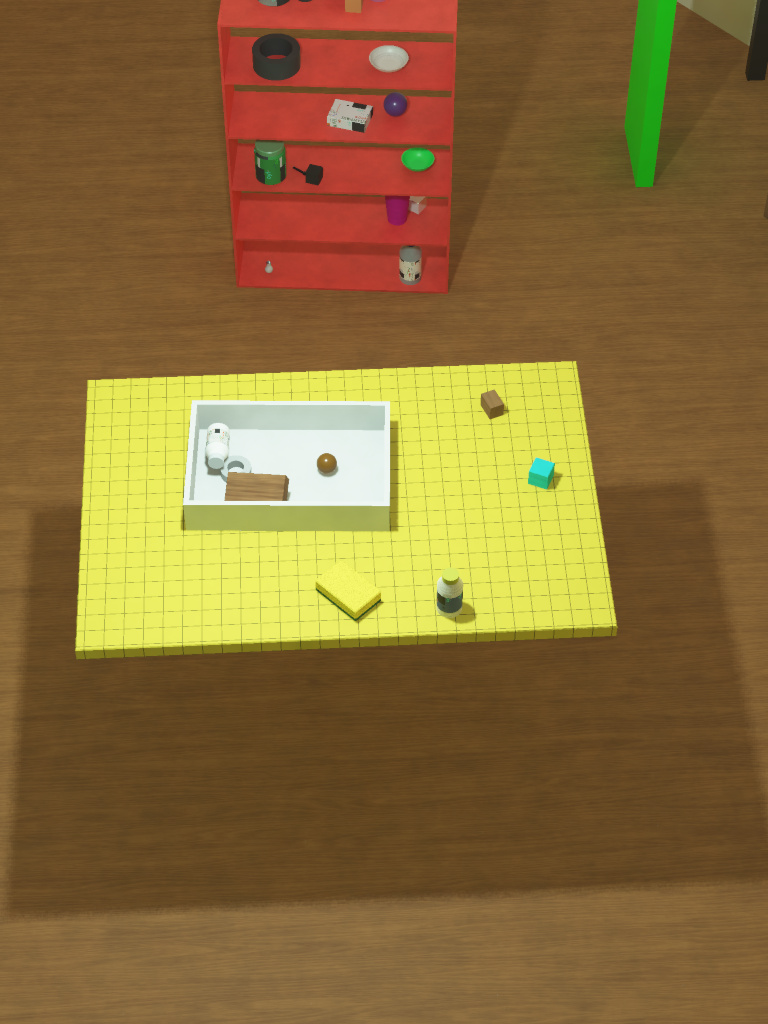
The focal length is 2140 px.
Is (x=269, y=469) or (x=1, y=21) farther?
(x=1, y=21)

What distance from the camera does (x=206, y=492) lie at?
4.045 m

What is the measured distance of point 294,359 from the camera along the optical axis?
5.199m

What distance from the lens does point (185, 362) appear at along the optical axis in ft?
17.037

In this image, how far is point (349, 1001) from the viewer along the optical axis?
4.117m

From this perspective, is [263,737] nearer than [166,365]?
Yes

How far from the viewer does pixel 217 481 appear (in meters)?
4.062

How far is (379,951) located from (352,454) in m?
0.976

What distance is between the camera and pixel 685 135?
225.43 inches

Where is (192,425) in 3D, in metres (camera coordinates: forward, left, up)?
(4.056, 0.363, 0.164)

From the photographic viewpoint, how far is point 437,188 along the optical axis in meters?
5.106

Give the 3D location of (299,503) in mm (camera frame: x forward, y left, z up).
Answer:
(3934, 156, 16)

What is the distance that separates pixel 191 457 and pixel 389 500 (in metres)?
0.385

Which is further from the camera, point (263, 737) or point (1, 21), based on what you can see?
point (1, 21)

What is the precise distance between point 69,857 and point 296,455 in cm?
95.7

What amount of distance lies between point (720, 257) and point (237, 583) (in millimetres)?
2041

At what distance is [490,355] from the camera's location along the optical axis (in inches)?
205.06
